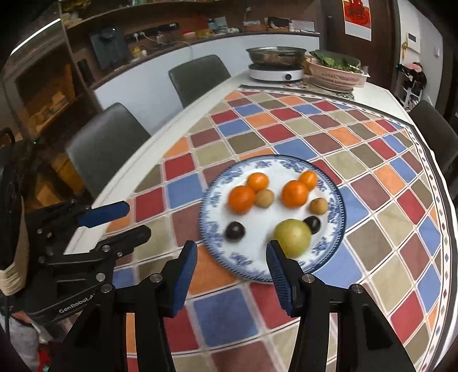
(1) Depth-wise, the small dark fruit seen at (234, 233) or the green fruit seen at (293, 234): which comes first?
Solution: green fruit
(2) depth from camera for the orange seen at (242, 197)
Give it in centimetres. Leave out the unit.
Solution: 24.0
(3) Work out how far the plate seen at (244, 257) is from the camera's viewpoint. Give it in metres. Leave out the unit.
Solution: 0.214
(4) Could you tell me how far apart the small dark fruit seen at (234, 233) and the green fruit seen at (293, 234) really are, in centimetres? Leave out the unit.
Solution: 7.4
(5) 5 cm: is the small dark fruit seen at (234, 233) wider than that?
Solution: No.
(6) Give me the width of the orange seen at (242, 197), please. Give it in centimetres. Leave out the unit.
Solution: 4.1
